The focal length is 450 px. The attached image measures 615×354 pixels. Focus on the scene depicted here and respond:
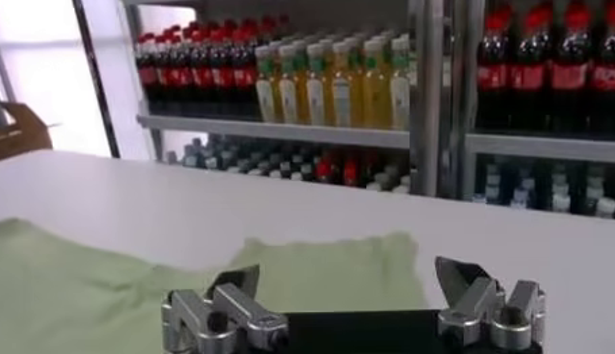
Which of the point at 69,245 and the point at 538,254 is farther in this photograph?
the point at 69,245

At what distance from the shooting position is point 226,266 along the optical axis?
1.412ft

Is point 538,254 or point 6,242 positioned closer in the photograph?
point 538,254

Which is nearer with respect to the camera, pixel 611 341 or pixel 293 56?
pixel 611 341

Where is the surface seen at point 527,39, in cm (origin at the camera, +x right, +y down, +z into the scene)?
(42.1, -26.1, 82.3)

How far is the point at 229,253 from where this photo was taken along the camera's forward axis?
18.14 inches

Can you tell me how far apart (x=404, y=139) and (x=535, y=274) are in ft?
2.084

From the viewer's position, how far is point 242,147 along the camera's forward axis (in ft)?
4.697

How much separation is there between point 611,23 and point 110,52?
2.215 m

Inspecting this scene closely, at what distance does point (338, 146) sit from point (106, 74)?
1.663 m

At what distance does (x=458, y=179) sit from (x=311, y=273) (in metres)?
0.659

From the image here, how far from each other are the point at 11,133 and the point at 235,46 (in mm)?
2135

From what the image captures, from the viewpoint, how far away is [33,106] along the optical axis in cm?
280.9

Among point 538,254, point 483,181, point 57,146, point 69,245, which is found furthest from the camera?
point 57,146

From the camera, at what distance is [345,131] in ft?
3.440

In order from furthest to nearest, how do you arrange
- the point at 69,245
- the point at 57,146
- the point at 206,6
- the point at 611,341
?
the point at 57,146 → the point at 206,6 → the point at 69,245 → the point at 611,341

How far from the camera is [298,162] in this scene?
1.311 m

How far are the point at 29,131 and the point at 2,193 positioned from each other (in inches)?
91.84

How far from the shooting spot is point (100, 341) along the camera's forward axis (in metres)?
0.360

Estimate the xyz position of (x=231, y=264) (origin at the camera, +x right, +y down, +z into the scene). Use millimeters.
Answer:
(-71, 83, 436)

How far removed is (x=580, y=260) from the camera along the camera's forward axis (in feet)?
1.239

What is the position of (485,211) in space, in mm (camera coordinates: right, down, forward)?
(195, 38, 477)

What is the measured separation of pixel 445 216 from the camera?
0.475m
